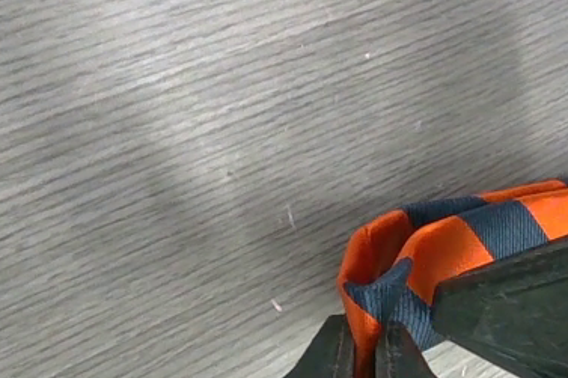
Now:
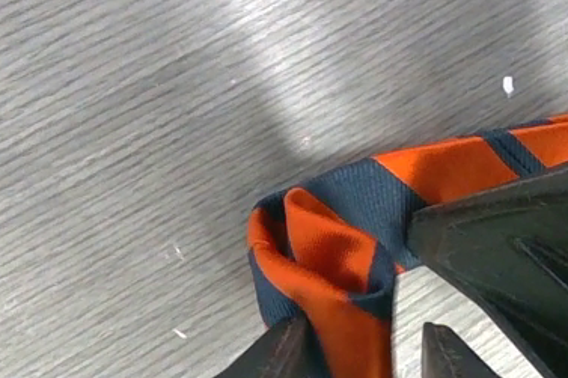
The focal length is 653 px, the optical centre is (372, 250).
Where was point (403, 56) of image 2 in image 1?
[505, 59]
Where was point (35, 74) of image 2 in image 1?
[195, 12]
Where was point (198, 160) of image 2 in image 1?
[324, 126]
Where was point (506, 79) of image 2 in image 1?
out of view
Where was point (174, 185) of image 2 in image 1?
[299, 148]
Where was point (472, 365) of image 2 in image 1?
on the gripper
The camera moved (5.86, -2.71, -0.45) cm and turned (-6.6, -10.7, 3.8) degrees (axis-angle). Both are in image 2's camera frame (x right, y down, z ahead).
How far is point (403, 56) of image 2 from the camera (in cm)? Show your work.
Same point in image 1: (505, 59)
Lens distortion: small
Corrected for the turn = (505, 59) rotated by (6.6, 10.7, -3.8) degrees = (631, -54)
Shift in x = 631 - 403 = 228 px
Pixels from centre = 631 - 372 = 259 px
Depth = (focal length × move right - pixels from centre × move ahead) / shift = (653 × 5.86 - 259 × (-0.45)) / 228 = (3826.58 - (-116.55)) / 228 = 3943.13 / 228 = 17.3 cm
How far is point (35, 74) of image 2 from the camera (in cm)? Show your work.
Same point in image 1: (195, 12)
Lens distortion: small
Corrected for the turn = (195, 12) rotated by (6.6, 10.7, -3.8) degrees = (298, -58)
Shift in x = 298 - 35 = 263 px
Pixels from centre = 298 - 372 = -74 px
Depth = (focal length × move right - pixels from centre × move ahead) / shift = (653 × 5.86 - (-74) × (-0.45)) / 263 = (3826.58 - 33.3) / 263 = 3793.28 / 263 = 14.4 cm
